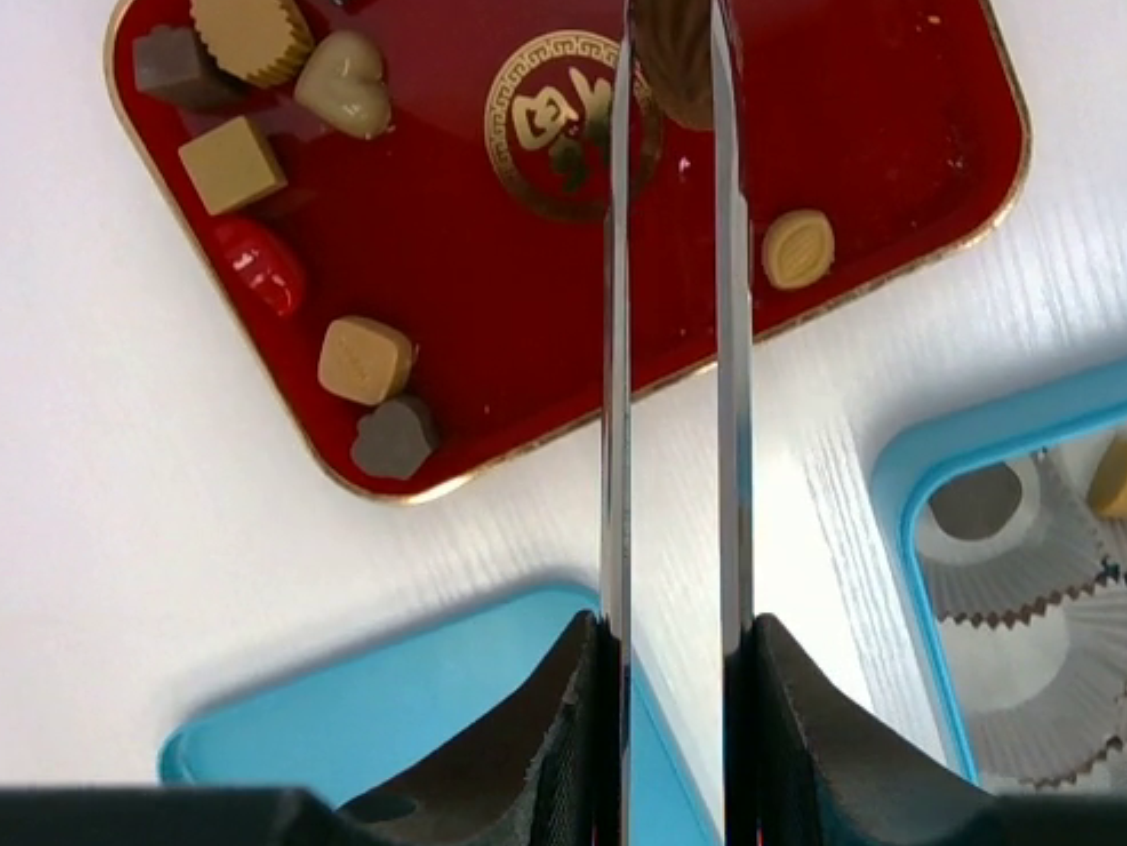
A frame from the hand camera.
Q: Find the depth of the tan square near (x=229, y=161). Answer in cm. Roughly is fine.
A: Its depth is about 26cm.
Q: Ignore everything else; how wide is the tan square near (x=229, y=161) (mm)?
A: That'd be about 25mm.
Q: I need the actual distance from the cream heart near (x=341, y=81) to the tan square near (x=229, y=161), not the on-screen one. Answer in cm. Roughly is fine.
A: I'd say 4cm.
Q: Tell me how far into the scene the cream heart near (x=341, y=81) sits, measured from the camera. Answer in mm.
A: Its depth is about 262mm.
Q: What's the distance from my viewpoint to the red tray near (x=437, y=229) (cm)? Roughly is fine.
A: That's 28cm.
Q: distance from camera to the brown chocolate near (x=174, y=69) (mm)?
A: Depth: 252mm.
